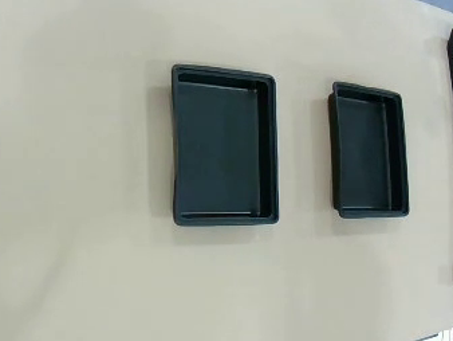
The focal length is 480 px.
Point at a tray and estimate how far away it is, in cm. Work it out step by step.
Pixel: (224, 118)
Opposite edges: (176, 145), (275, 144)
Apparent size = √((275 - 176)² + (145 - 144)²) = 99 px
Physical size ≈ 12.7 cm
Distance = focal length × physical size / apparent size = 480 × 12.7 / 99 = 61.6 cm
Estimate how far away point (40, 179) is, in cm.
52.0
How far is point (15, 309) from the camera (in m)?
0.512
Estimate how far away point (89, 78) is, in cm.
53.6
